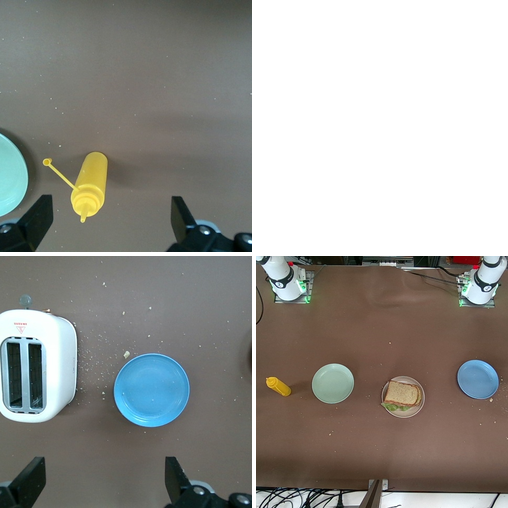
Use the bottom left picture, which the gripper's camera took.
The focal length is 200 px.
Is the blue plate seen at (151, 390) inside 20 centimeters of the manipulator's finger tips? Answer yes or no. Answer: No.
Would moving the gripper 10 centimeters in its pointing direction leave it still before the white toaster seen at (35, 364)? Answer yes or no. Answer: Yes.
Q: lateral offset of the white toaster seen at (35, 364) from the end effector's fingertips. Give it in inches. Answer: 6.3 to the left
